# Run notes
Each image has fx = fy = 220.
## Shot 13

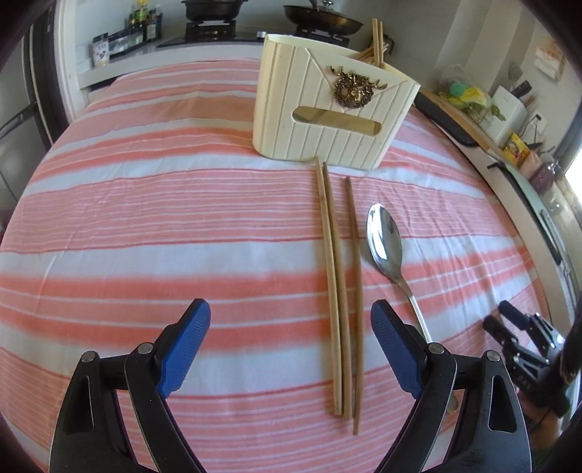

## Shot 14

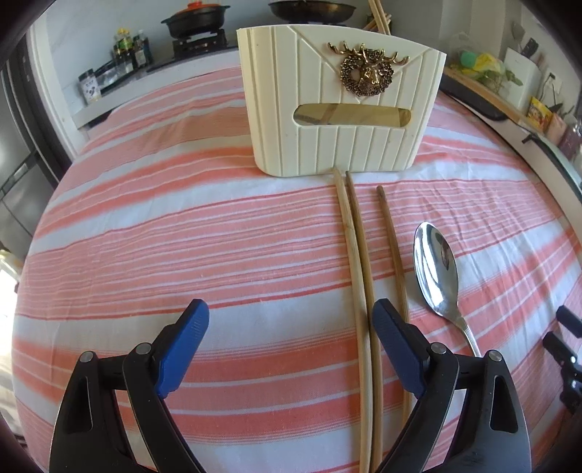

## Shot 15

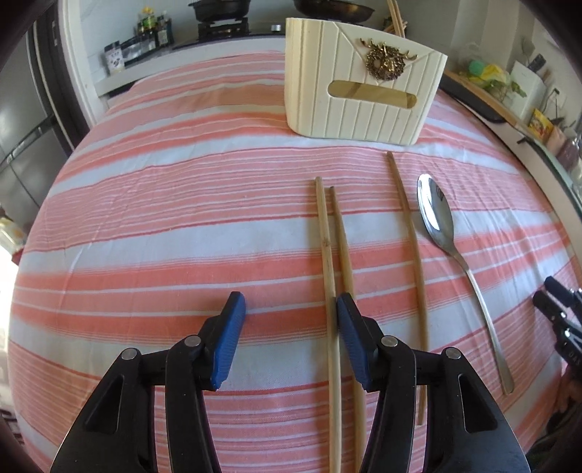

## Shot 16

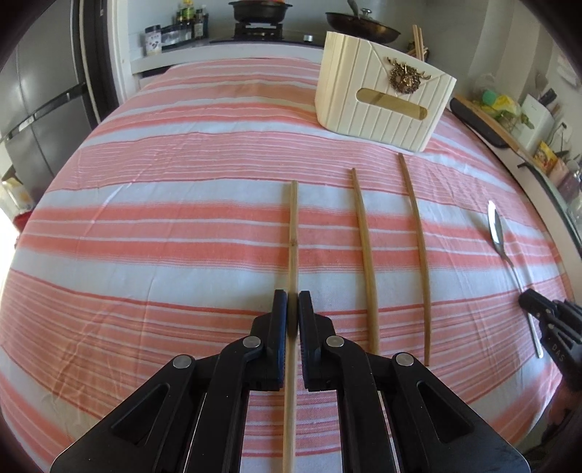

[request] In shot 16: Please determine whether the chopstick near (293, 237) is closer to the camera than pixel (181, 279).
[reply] No
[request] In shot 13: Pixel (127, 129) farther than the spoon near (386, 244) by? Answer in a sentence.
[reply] Along the optical axis, pixel (127, 129) is offset behind the spoon near (386, 244) by 1.7 inches.
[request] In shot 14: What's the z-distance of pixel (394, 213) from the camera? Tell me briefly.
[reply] The range from the camera to pixel (394, 213) is 6.4 inches.
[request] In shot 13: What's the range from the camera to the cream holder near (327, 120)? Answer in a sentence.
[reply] In camera coordinates, the cream holder near (327, 120) has a depth of 7.7 inches.
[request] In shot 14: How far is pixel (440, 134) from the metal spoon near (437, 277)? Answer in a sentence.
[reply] In the real scene, pixel (440, 134) and the metal spoon near (437, 277) are separated by 9.7 inches, point to point.
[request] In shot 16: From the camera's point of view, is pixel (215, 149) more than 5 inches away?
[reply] Yes
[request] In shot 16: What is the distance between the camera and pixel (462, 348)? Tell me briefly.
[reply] In camera coordinates, pixel (462, 348) has a depth of 4.4 inches.
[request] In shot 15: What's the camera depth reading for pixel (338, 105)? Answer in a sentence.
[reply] The distance from the camera to pixel (338, 105) comes out to 7.2 inches.
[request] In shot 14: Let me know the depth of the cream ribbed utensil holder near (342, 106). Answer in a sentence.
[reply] The camera sees the cream ribbed utensil holder near (342, 106) at a depth of 5.3 inches.
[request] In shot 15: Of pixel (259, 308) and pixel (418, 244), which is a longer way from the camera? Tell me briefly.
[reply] For pixel (259, 308) versus pixel (418, 244), the deeper object is pixel (418, 244).
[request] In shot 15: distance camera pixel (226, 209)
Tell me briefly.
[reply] The z-distance from the camera to pixel (226, 209) is 6.2 inches.
